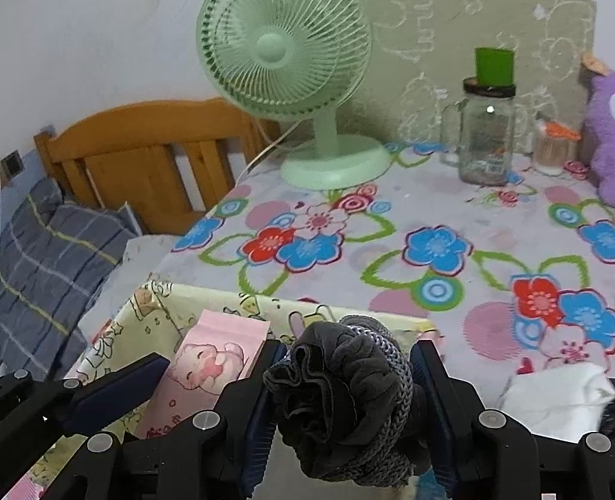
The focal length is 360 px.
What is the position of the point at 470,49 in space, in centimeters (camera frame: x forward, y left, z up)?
(46.3, -24.4, 31.7)

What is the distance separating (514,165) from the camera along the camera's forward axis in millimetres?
488

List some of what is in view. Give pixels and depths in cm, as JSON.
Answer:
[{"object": "grey scrunchie", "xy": [345, 421], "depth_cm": 7.7}]

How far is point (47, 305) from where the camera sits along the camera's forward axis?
2.374 ft

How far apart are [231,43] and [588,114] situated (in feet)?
1.64

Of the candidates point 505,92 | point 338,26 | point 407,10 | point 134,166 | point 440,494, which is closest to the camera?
point 440,494

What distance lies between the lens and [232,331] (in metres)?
0.16

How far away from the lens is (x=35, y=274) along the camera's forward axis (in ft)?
2.56

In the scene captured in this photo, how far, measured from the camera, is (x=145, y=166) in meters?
0.85

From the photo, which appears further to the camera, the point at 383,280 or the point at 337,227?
the point at 337,227

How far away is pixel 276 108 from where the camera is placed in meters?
0.43

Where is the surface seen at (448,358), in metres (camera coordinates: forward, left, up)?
(0.260, -0.109, -0.085)

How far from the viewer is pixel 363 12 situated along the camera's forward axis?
1.087 ft

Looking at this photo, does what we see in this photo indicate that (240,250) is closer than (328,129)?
Yes

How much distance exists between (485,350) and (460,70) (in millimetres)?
448

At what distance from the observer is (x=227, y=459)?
0.227 feet

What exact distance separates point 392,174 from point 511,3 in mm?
337

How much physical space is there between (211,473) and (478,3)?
608 mm
